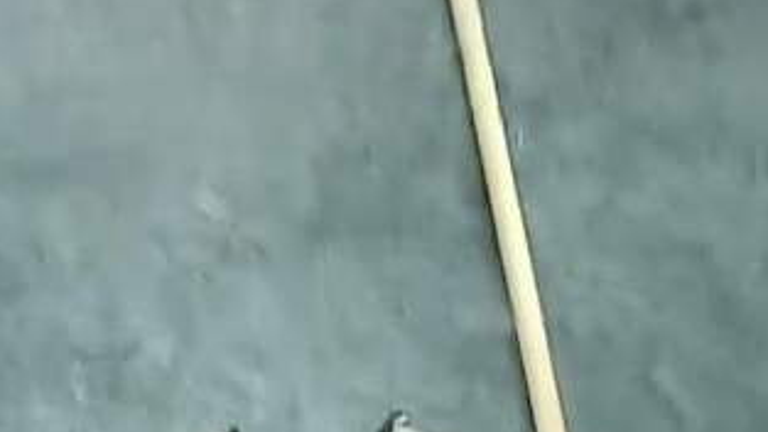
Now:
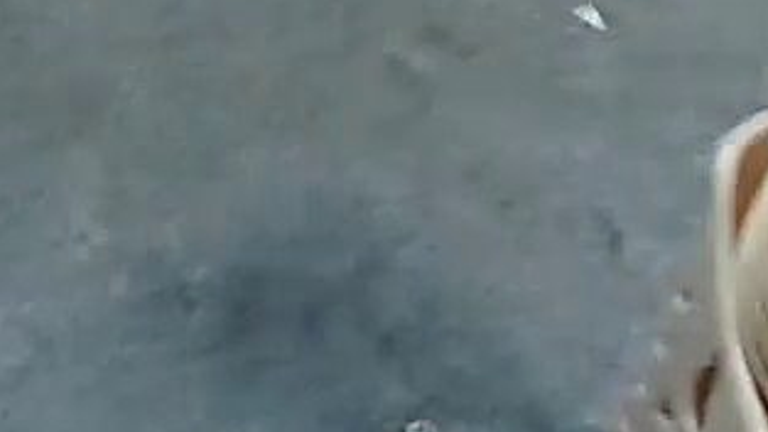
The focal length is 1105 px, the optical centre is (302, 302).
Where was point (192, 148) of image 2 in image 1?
out of view
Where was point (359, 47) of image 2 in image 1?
out of view
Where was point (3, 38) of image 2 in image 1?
out of view
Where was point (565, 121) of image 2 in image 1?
out of view
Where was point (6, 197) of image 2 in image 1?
out of view
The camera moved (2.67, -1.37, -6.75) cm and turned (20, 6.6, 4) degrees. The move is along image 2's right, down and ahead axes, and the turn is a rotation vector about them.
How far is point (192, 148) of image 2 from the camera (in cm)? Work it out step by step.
Match in image 1: out of view, so can't triangulate
Depth ≈ 39.0 cm
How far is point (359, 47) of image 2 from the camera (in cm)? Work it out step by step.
Match in image 1: out of view, so can't triangulate
Depth ≈ 42.0 cm
